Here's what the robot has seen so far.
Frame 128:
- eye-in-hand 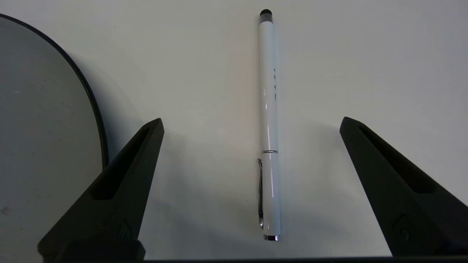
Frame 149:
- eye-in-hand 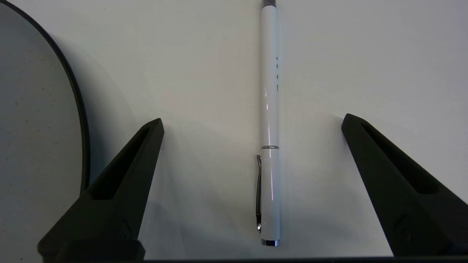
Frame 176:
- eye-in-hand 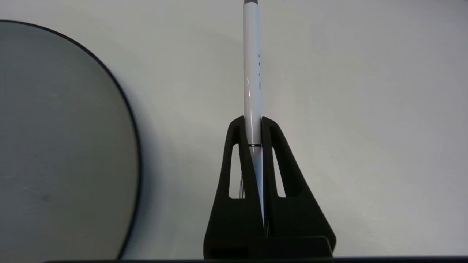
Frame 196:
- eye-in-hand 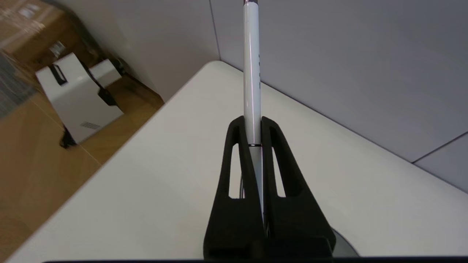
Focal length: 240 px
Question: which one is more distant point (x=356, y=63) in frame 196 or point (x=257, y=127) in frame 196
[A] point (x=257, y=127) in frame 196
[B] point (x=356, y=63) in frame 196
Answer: B

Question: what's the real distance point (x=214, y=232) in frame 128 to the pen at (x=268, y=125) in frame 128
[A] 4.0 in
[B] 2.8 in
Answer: B

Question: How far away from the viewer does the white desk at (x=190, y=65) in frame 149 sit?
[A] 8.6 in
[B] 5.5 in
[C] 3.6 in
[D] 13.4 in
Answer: B

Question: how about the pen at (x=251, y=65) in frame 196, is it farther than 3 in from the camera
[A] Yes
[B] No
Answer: A

